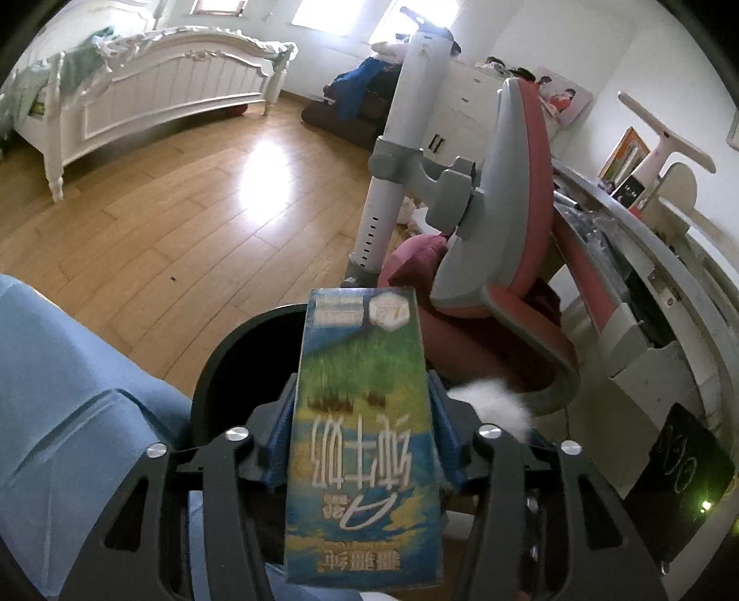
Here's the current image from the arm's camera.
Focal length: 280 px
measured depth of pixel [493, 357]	42.6 centimetres
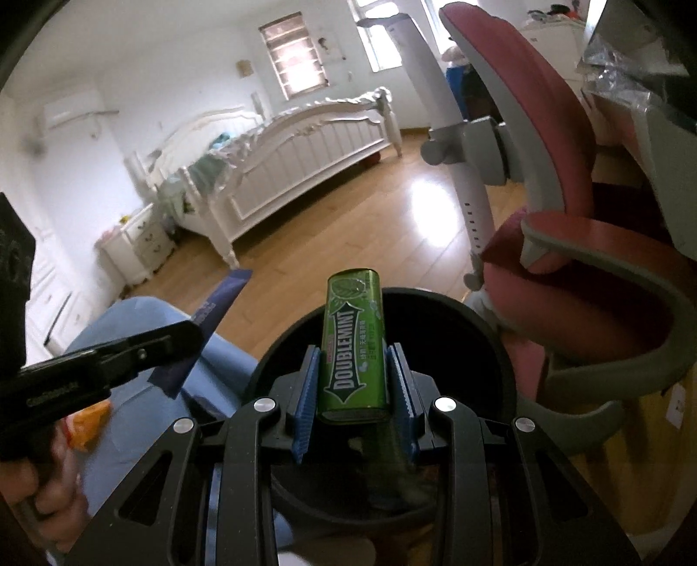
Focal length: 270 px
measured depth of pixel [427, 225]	128.8 centimetres
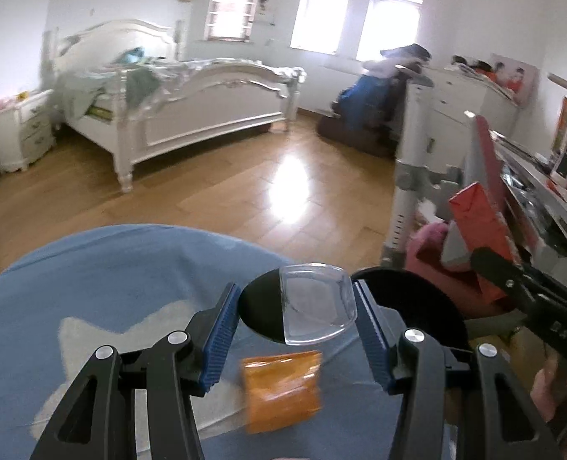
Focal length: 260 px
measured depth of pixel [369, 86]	216.3 centimetres
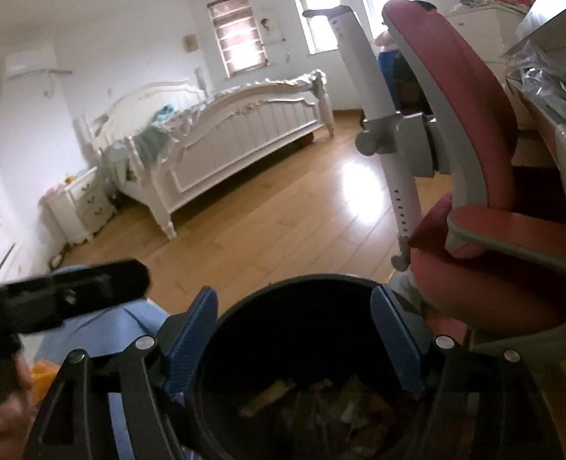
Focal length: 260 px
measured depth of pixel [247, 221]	148.9 centimetres
